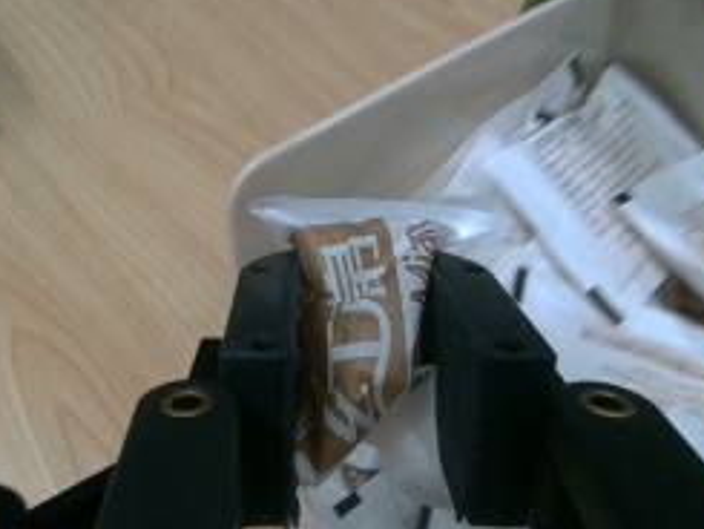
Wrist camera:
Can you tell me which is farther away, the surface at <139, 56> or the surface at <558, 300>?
The more distant is the surface at <139, 56>.
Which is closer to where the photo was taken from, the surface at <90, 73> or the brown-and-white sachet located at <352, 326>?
Should be the brown-and-white sachet located at <352, 326>.
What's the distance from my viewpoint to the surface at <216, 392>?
Its depth is about 7.1 centimetres.
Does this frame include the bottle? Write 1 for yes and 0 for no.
0
